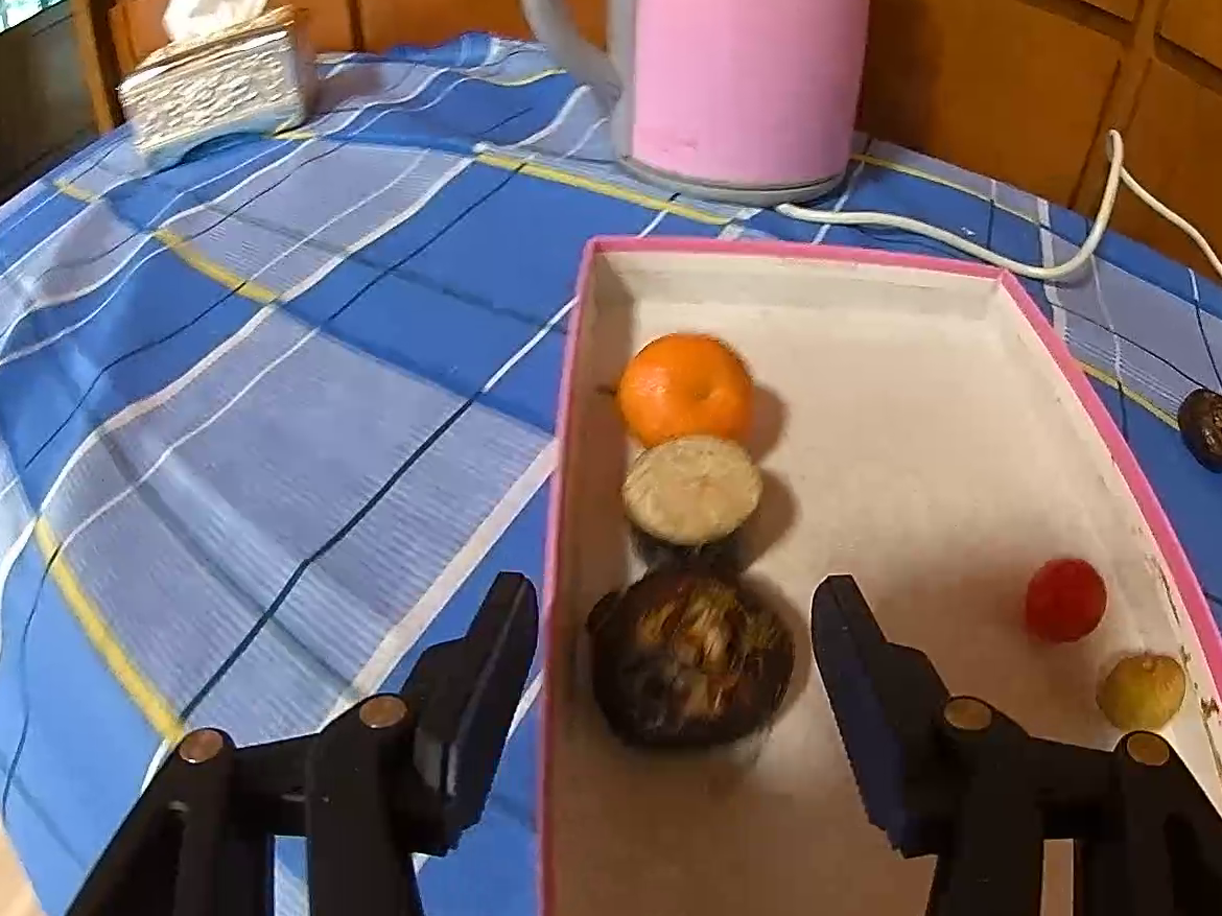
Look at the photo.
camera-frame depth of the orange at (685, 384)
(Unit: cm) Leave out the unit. 18.4
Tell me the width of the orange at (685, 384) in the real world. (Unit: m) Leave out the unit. 0.040
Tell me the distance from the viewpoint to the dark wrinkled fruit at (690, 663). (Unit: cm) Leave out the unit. 13.3
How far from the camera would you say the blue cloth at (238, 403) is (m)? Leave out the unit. 0.216
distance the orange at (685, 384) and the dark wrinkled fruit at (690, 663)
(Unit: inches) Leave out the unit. 3.2
